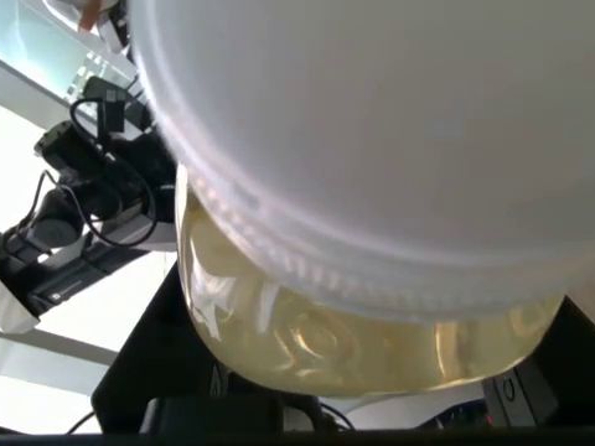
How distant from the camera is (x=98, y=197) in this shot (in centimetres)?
51.8

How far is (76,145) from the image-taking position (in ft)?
1.637

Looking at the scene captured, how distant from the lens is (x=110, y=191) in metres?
0.519

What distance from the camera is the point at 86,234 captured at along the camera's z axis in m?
0.551

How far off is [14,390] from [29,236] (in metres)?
1.783

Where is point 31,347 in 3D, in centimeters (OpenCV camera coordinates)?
(-119.4, 56.0, 184.0)

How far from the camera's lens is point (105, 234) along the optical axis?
0.542 metres

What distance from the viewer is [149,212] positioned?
540 millimetres

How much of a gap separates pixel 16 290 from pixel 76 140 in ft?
0.792

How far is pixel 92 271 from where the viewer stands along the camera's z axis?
571mm

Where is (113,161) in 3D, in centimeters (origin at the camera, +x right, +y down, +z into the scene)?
(-23.1, -7.7, 51.5)

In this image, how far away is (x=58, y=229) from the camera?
20.97 inches

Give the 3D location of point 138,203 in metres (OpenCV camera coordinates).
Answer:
(-0.208, -0.025, 0.534)

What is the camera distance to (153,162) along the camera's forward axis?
530 mm
